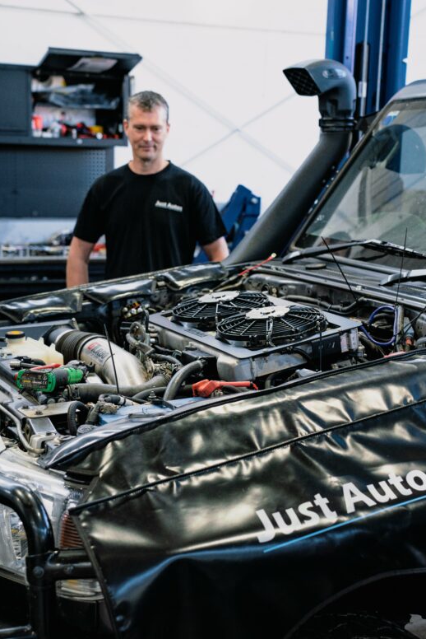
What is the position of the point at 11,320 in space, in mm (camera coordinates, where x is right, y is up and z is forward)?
(-752, -5, 3170)

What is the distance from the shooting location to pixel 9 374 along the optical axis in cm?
244

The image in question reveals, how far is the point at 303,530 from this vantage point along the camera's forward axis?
1.53 meters

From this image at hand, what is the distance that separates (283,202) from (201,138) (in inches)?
217

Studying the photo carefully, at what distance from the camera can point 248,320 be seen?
8.32 ft

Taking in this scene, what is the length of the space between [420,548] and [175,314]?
139cm

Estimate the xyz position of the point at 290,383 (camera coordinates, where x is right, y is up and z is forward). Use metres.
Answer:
(0.17, -0.14, 1.88)

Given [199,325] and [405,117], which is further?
[405,117]

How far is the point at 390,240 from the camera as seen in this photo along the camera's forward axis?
3.02 meters

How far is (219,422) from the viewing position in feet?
5.62

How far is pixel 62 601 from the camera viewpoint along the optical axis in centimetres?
162

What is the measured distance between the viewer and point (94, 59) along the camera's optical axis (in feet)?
23.2

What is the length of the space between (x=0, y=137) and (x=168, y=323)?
16.6 feet

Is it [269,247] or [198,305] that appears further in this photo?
[269,247]

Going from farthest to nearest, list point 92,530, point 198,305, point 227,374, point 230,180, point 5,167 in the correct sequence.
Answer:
point 230,180 → point 5,167 → point 198,305 → point 227,374 → point 92,530

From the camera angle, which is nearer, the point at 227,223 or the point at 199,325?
the point at 199,325

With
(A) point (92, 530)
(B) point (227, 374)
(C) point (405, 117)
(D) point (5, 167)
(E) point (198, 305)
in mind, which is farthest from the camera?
(D) point (5, 167)

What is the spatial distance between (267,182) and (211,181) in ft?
2.39

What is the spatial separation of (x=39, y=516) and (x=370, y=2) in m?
4.34

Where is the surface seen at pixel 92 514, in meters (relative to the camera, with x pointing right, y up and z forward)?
(-0.21, -0.34, 1.49)

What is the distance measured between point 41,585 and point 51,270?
19.1 feet

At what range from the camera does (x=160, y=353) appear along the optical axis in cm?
264

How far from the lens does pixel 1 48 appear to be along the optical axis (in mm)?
8262
